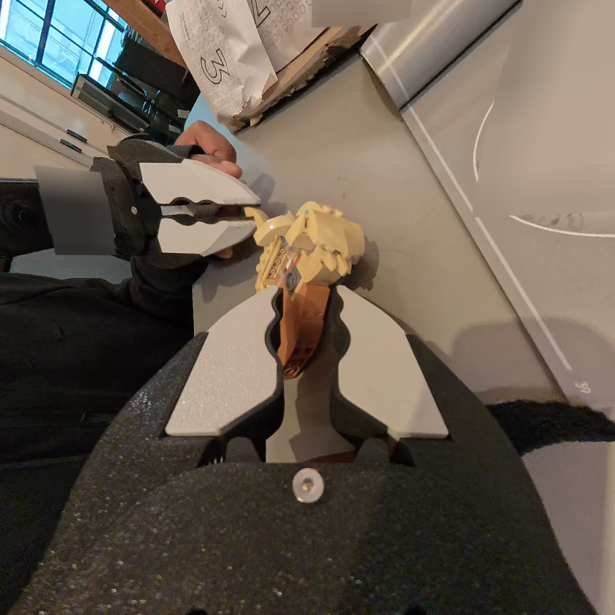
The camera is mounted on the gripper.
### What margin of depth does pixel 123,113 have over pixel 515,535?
Pixel 123,113 sits 52.4 inches further back.

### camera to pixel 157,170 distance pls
The camera is 7.1 inches from pixel 157,170.

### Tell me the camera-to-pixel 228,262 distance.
Its depth is about 11.4 inches.

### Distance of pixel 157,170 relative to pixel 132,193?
Roughly 1.2 inches in a straight line.

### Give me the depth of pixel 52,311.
About 11.4 inches.

